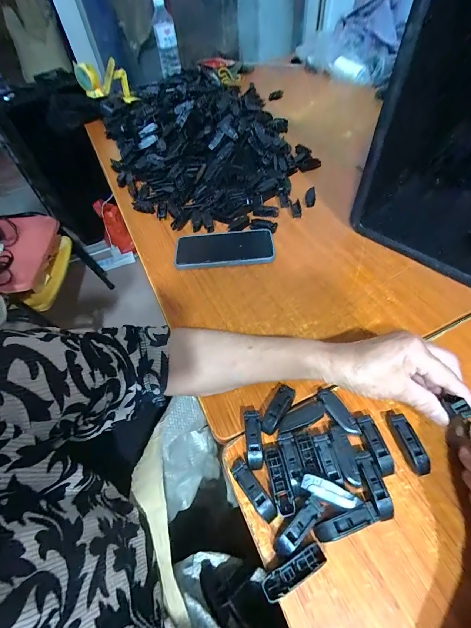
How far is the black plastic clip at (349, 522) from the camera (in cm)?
25.6
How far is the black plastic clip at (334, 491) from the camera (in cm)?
25.6
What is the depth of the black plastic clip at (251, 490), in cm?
27.7
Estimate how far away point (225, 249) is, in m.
0.485
